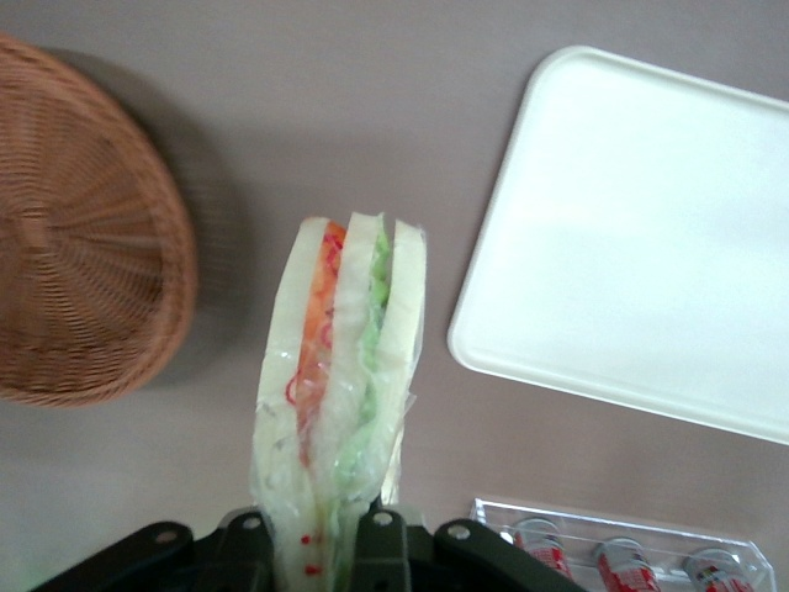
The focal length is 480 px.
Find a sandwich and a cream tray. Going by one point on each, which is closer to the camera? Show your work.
Sandwich: pixel (342, 371), depth ≈ 13.5 cm
Cream tray: pixel (640, 246), depth ≈ 39.1 cm
Comparison: 13.5 < 39.1
Closer: sandwich
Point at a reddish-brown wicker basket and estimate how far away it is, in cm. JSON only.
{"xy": [74, 284], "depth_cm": 40.9}
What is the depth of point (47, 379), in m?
0.41
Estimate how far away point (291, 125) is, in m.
0.37
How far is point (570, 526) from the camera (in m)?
0.51
